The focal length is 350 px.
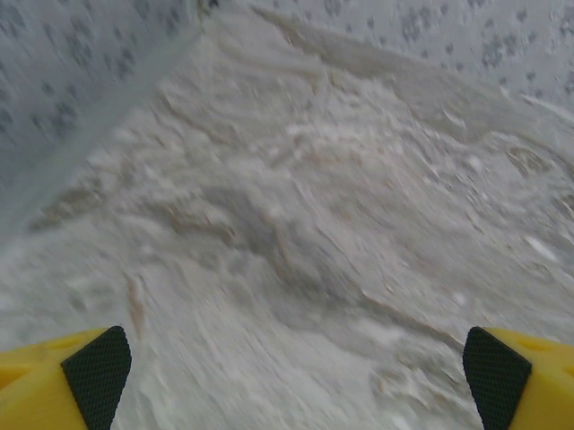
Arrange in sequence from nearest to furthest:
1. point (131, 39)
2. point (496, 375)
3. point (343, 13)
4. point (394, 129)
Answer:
point (496, 375) < point (394, 129) < point (131, 39) < point (343, 13)

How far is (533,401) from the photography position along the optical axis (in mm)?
67

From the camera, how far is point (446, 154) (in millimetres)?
395

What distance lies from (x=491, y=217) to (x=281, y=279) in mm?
228

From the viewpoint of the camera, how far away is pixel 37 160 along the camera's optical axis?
33.0 cm

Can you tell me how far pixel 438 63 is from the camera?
502 mm

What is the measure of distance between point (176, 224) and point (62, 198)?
4.03 inches

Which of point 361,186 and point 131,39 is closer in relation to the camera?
point 361,186

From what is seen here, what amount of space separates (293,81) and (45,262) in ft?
1.050

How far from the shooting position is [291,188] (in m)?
0.341

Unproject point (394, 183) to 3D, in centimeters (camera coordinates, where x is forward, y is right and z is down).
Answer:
(36.2, 10.6, -3.3)

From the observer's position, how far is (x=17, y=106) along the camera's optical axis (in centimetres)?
32.1

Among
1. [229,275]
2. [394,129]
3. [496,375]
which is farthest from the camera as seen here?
[394,129]

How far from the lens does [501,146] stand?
415 millimetres

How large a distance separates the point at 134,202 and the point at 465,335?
0.303m

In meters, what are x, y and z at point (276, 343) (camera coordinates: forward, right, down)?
(0.262, -0.011, 0.096)

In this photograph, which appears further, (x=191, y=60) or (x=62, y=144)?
(x=191, y=60)

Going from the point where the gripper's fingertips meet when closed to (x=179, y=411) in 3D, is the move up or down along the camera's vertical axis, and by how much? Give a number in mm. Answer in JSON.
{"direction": "down", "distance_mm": 95}

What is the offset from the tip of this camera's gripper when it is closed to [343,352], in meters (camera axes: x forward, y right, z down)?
(0.172, 0.038, 0.069)

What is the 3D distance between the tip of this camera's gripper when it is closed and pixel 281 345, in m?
0.180

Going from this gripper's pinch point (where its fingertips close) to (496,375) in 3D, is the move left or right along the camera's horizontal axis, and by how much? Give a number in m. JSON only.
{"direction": "right", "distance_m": 0.045}

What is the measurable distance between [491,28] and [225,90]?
34.9 cm

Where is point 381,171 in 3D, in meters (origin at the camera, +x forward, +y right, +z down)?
(0.368, 0.094, -0.046)

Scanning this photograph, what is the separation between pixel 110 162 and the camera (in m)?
0.330

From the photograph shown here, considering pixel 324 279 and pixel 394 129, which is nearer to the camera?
pixel 324 279

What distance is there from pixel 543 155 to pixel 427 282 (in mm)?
251

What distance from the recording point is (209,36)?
1.497ft
